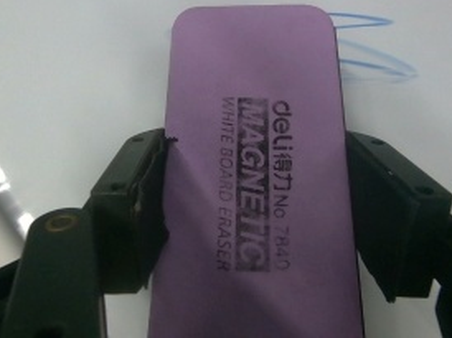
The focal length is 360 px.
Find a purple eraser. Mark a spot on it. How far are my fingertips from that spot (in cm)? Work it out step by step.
Where the fingertips would meet: pixel (245, 167), depth ≈ 11.2 cm
Purple eraser: pixel (254, 277), depth ≈ 7.9 cm
Ahead = object depth - fingertip depth = 7.9 - 11.2 = -3.3 cm
Right of the fingertips ≈ -0.1 cm
Down from the fingertips ≈ 2.2 cm
Distance = sqrt(ahead^2 + right^2 + down^2) = sqrt((-3.3)^2 + (-0.1)^2 + 2.2^2) = 4.0 cm
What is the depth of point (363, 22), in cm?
14.3
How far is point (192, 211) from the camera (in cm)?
8.4
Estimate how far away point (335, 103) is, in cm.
8.9
